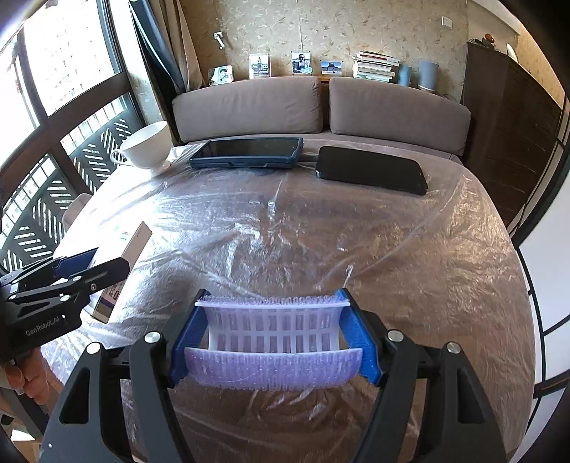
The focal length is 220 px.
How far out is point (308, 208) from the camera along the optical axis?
228mm

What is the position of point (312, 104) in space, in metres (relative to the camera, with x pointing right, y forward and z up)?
(0.215, 1.067, 0.769)

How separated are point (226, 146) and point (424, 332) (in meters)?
0.332

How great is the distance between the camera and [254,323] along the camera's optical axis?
0.094 meters

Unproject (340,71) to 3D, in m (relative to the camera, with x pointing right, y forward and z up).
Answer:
(0.428, 1.063, 1.081)

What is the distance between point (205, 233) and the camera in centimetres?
22.2

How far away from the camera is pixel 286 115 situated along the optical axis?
1144mm

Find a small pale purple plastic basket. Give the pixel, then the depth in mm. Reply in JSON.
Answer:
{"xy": [272, 338], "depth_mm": 93}

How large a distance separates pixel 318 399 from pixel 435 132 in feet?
5.023

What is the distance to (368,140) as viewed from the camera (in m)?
1.125

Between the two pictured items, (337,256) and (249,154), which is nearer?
(337,256)

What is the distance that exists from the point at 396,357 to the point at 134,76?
166.7 centimetres

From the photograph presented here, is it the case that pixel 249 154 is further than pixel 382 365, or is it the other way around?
pixel 249 154

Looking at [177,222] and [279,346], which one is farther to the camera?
[177,222]

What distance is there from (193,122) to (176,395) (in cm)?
151.0

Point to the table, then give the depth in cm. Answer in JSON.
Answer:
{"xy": [392, 249], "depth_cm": 18.3}

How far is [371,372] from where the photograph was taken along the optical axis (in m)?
0.062

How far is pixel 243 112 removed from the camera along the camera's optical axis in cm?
116.0

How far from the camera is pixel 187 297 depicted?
0.177m

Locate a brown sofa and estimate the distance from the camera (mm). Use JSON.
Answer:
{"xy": [320, 106], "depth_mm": 1094}
